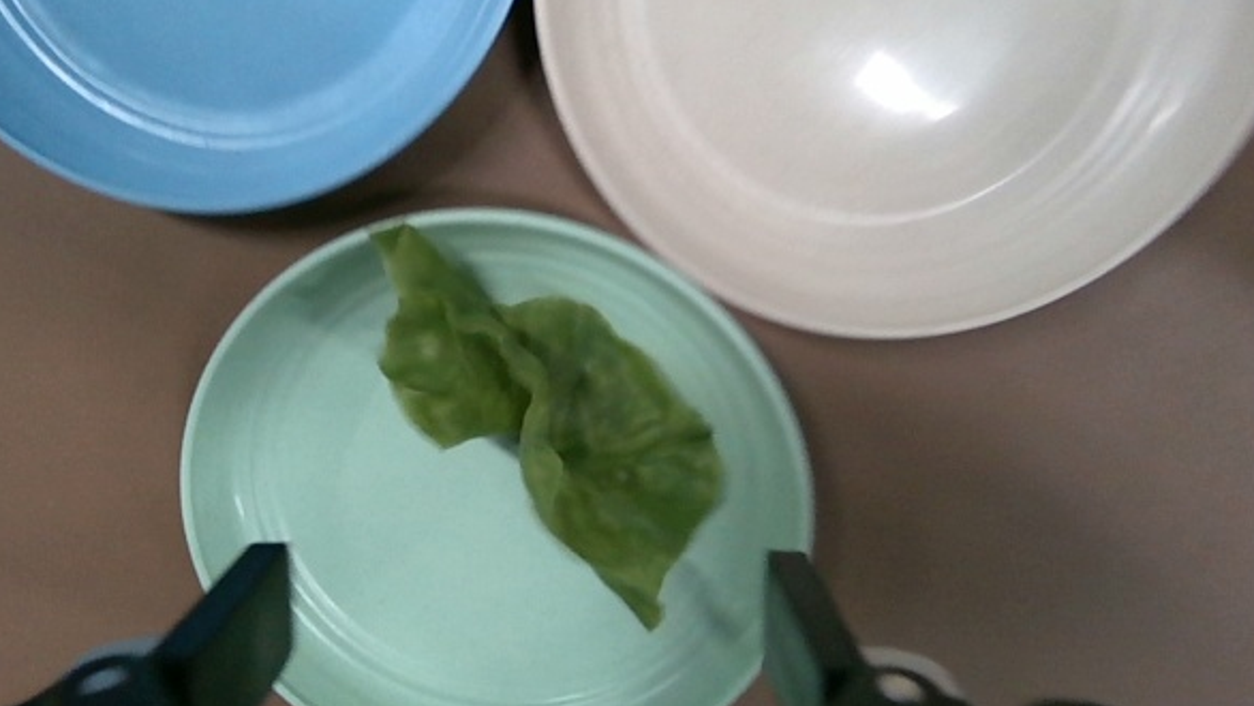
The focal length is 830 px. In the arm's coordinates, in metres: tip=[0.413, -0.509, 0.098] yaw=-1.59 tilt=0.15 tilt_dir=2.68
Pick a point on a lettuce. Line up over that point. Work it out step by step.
Lettuce: at (621, 467)
Where the gripper would land: (562, 443)
Error right in the picture ≈ 0.016 m
Error up in the picture ≈ -0.008 m
Picture right, in the arm's axes = (cos(yaw), sin(yaw)) = (cos(-1.59), sin(-1.59)) = (-0.019, -1.000)
Picture up, in the arm's axes = (-sin(yaw), cos(yaw)) = (1.000, -0.019)
Move = error right × picture right + error up × picture up = 0.016 × (-0.019, -1.000) + (-0.008) × (1.000, -0.019) = (-0.008, -0.016) m
Goal = tip + move = (0.413, -0.509) + (-0.008, -0.016) = (0.405, -0.525) m
Length of the move = √((-0.008)² + (-0.016)²) = 0.018 m
Lined up already (within 0.02 m)? 0.018 < 0.02, so yes
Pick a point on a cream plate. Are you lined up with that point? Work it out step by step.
Cream plate: at (901, 28)
Where the gripper would land: (562, 443)
Error right in the picture ≈ 0.091 m
Error up in the picture ≈ 0.111 m
Picture right, in the arm's axes = (cos(yaw), sin(yaw)) = (cos(-1.59), sin(-1.59)) = (-0.019, -1.000)
Picture up, in the arm's axes = (-sin(yaw), cos(yaw)) = (1.000, -0.019)
Move = error right × picture right + error up × picture up = 0.091 × (-0.019, -1.000) + 0.111 × (1.000, -0.019) = (0.109, -0.093) m
Goal = tip + move = (0.413, -0.509) + (0.109, -0.093) = (0.522, -0.602) m
Length of the move = √(0.109² + (-0.093)²) = 0.143 m
Lined up (within 0.02 m)? 0.143 ≥ 0.02, so no
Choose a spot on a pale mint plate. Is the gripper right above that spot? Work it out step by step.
Pale mint plate: at (463, 649)
Where the gripper would land: (562, 443)
Error right in the picture ≈ -0.036 m
Error up in the picture ≈ -0.083 m
Picture right, in the arm's axes = (cos(yaw), sin(yaw)) = (cos(-1.59), sin(-1.59)) = (-0.019, -1.000)
Picture up, in the arm's axes = (-sin(yaw), cos(yaw)) = (1.000, -0.019)
Move = error right × picture right + error up × picture up = -0.036 × (-0.019, -1.000) + (-0.083) × (1.000, -0.019) = (-0.082, 0.038) m
Goal = tip + move = (0.413, -0.509) + (-0.082, 0.038) = (0.331, -0.471) m
Length of the move = √((-0.082)² + 0.038²) = 0.090 m
Lined up (within 0.02 m)? 0.090 ≥ 0.02, so no
